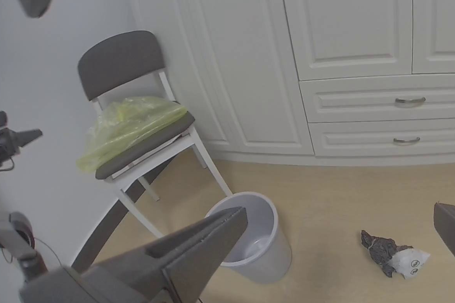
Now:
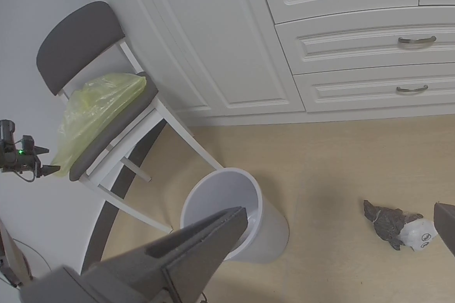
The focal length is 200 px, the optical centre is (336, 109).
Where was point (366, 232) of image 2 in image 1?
[362, 261]
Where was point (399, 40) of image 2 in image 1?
[396, 100]
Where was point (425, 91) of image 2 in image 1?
[418, 142]
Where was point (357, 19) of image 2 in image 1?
[363, 82]
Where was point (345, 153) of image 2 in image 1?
[346, 193]
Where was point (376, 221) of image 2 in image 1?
[371, 247]
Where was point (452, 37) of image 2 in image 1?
[439, 98]
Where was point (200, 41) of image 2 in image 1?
[233, 85]
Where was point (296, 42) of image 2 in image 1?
[314, 97]
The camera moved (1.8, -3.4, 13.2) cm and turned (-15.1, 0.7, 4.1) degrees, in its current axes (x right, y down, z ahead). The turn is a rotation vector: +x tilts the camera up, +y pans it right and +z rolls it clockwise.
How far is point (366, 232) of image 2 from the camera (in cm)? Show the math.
In image 1: (362, 261)
Lens distortion: too large to triangulate
Depth by eye ~ 51.6 cm
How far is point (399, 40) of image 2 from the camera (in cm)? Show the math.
In image 1: (396, 100)
Lens distortion: small
With the camera's turn undone = (396, 100) rotated by (15.1, -0.7, -4.1) degrees = (394, 41)
Parallax in x = 394 - 399 = -5 px, too small to triangulate
Depth by eye ~ 52.9 cm
